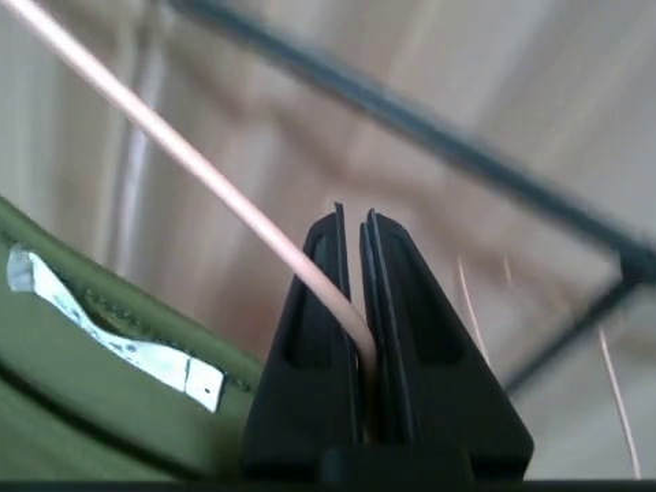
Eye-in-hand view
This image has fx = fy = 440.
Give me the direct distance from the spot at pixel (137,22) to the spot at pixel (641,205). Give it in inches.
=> 23.3 in
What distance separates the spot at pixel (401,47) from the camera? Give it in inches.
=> Estimated at 17.2 in.
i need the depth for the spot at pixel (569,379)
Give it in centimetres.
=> Somewhere near 63.1 cm.
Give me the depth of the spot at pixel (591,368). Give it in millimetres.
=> Roughly 609 mm from the viewpoint.
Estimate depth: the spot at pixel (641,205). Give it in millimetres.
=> Approximately 459 mm.
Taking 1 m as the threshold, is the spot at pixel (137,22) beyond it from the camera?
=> No
